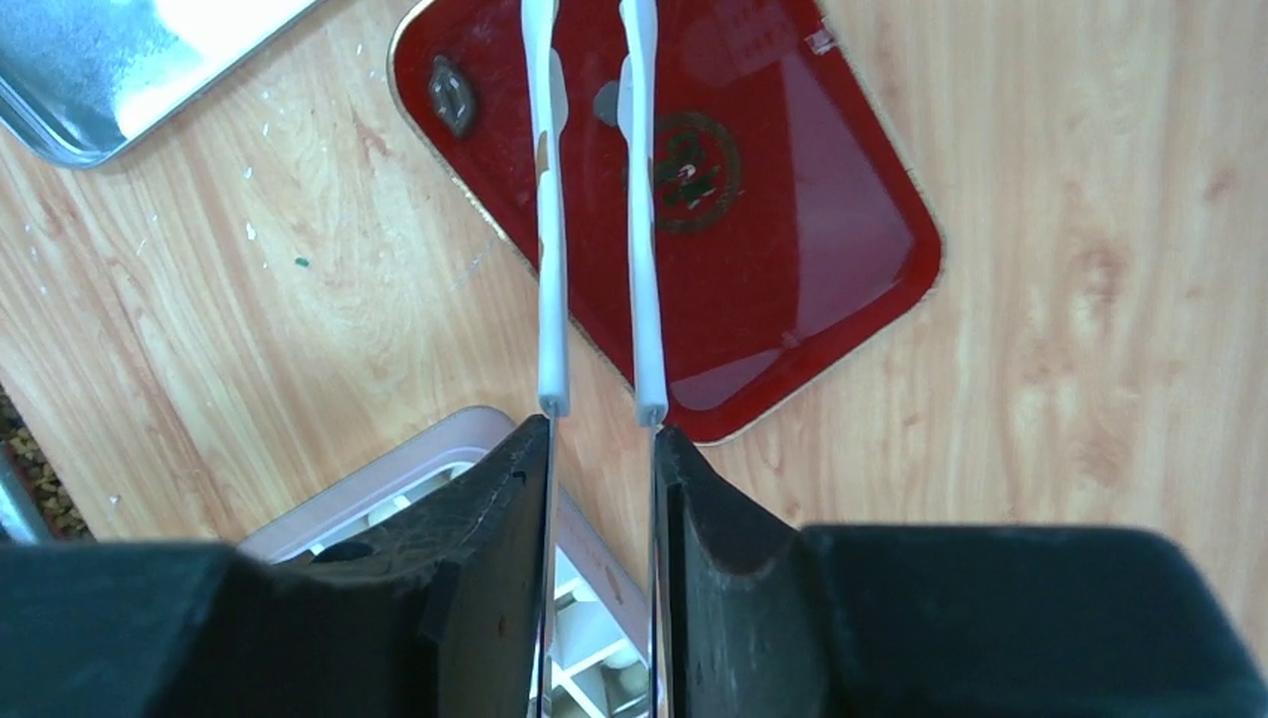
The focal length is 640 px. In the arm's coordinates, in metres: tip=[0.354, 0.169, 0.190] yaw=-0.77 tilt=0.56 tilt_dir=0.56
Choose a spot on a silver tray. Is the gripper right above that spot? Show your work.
Silver tray: at (108, 60)
Where the gripper would land: (567, 277)
Error right in the picture ≈ -0.184 m
Error up in the picture ≈ 0.098 m
Picture right, in the arm's axes = (cos(yaw), sin(yaw)) = (cos(-0.77), sin(-0.77)) = (0.718, -0.696)
Picture up, in the arm's axes = (-sin(yaw), cos(yaw)) = (0.696, 0.718)
Move = error right · picture right + error up · picture up = -0.184 · (0.718, -0.696) + 0.098 · (0.696, 0.718) = (-0.064, 0.198) m
Goal = tip + move = (0.354, 0.169) + (-0.064, 0.198) = (0.290, 0.367) m
Length of the move = √((-0.064)² + 0.198²) = 0.208 m
Lined up (within 0.02 m)? 0.208 ≥ 0.02, so no
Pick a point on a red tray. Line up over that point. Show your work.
Red tray: at (799, 243)
Where the gripper would land: (567, 277)
Error right in the picture ≈ 0.115 m
Error up in the picture ≈ 0.014 m
Picture right, in the arm's axes = (cos(yaw), sin(yaw)) = (cos(-0.77), sin(-0.77)) = (0.718, -0.696)
Picture up, in the arm's axes = (-sin(yaw), cos(yaw)) = (0.696, 0.718)
Move = error right · picture right + error up · picture up = 0.115 · (0.718, -0.696) + 0.014 · (0.696, 0.718) = (0.092, -0.070) m
Goal = tip + move = (0.354, 0.169) + (0.092, -0.070) = (0.446, 0.099) m
Length of the move = √(0.092² + (-0.070)²) = 0.116 m
Already lined up (within 0.02 m)? 0.116 ≥ 0.02, so no
